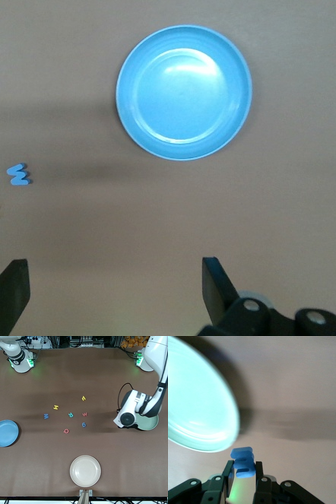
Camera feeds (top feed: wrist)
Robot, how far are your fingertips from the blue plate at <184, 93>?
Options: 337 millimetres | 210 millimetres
337 millimetres
